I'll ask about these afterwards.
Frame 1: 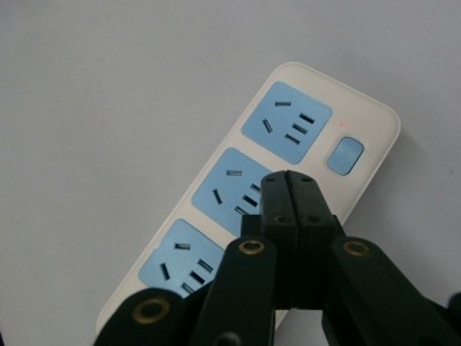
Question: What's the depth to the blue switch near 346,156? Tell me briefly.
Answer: Depth: 0.144 m.

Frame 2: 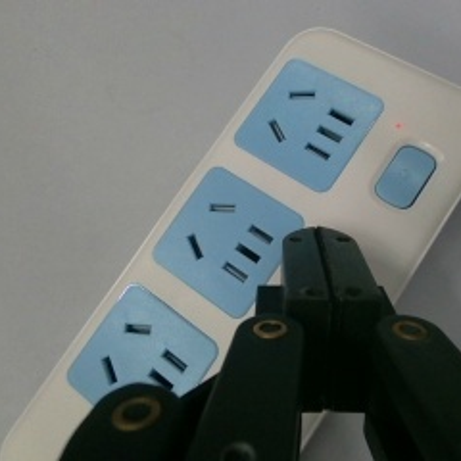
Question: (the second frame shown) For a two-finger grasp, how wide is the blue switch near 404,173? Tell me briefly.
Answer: The blue switch near 404,173: about 0.010 m.

